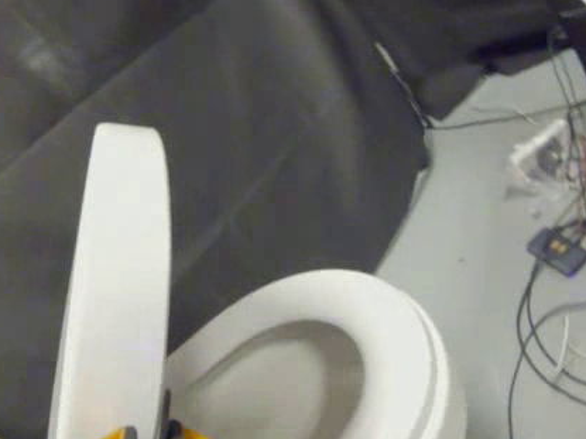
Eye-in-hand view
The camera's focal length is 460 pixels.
the grey floor at pixel (477,239) distance to camera: 87.4 centimeters.
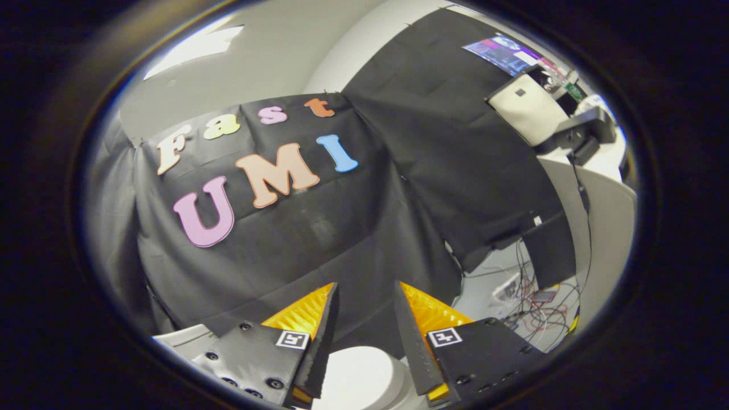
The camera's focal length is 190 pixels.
pixel (344,217) distance to camera: 85.6 centimeters.
